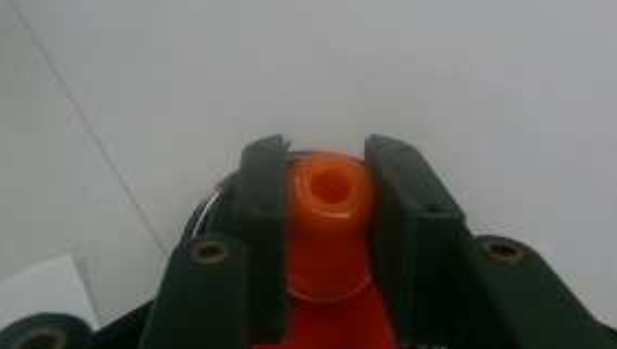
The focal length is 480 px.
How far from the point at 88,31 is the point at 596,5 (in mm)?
208

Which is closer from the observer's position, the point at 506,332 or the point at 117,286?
the point at 506,332

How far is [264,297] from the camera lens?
0.250ft

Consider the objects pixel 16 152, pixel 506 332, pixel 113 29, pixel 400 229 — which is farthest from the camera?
pixel 113 29

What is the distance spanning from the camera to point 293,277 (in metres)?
0.096

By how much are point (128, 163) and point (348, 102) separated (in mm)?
76

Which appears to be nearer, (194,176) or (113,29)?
(194,176)

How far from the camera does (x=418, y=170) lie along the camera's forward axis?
0.292ft

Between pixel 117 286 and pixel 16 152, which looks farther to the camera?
pixel 16 152

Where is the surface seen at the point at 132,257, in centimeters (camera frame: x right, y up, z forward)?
(-4.9, -2.3, 13.1)

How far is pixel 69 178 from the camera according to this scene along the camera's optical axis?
0.144m

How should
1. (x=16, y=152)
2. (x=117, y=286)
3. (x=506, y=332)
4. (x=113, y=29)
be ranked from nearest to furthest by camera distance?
(x=506, y=332) < (x=117, y=286) < (x=16, y=152) < (x=113, y=29)

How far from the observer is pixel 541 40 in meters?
0.188

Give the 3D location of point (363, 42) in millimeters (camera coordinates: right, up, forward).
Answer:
(21, 51, 183)

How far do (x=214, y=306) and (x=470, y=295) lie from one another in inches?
1.38

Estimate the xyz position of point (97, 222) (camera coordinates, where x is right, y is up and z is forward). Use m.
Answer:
(-0.061, -0.014, 0.137)

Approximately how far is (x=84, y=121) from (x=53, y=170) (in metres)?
0.020

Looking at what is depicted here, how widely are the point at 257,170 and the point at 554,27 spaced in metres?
0.161

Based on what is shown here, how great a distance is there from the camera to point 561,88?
0.572ft

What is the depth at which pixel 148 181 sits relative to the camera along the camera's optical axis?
0.145m

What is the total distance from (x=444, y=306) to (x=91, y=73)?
0.483 feet

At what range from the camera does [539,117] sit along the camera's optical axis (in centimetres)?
16.6

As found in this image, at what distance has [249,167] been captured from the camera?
90mm
